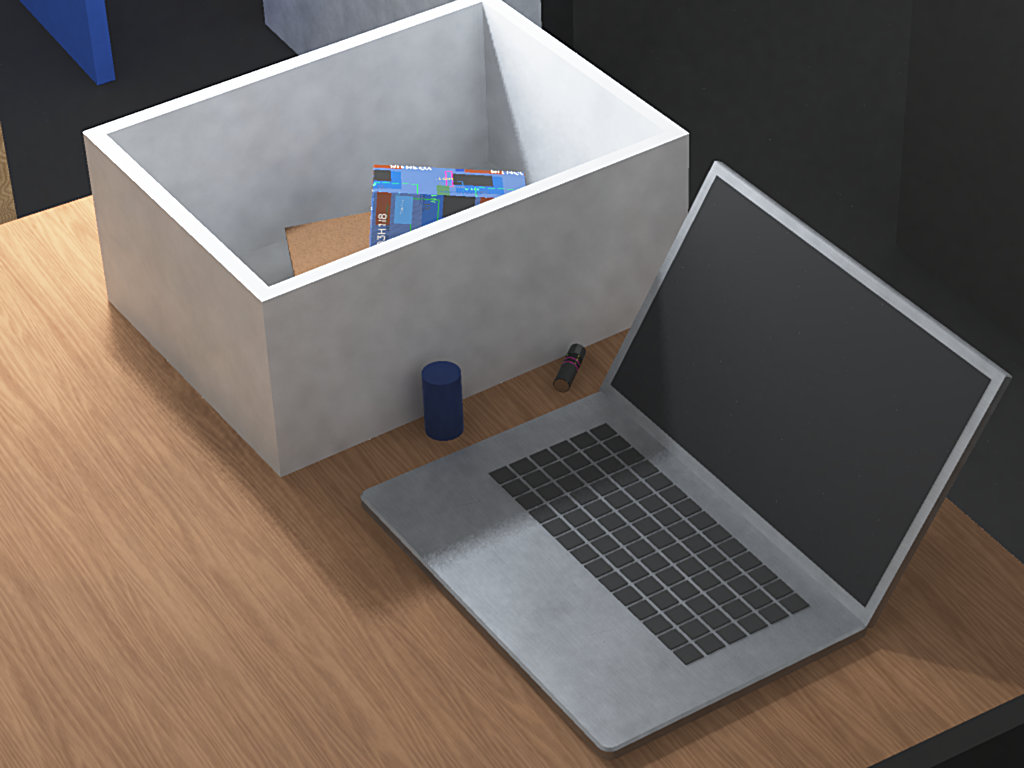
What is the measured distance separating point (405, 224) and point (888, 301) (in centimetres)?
44.0

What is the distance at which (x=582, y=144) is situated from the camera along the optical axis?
2283mm

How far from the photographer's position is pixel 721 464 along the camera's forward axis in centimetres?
203.5

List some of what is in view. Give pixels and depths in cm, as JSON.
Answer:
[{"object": "battery", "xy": [569, 368], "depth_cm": 216.6}]

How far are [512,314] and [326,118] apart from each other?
290 millimetres

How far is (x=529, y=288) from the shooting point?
2.140 metres

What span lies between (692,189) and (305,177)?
5.921 feet

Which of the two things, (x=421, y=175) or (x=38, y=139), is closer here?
(x=421, y=175)

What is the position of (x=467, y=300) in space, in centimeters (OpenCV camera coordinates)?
(-3.5, -6.7, 210.6)

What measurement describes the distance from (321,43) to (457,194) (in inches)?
86.65

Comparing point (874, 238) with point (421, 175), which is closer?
point (421, 175)

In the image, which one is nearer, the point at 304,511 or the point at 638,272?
the point at 304,511

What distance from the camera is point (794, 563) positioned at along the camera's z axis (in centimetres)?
196.8

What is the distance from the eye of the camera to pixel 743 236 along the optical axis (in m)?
2.050

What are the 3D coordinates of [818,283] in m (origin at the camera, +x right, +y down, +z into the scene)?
(0.230, -0.076, 1.988)

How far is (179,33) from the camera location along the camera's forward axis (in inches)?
177.33

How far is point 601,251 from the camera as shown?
2.166 metres

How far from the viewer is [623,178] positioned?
213.8cm
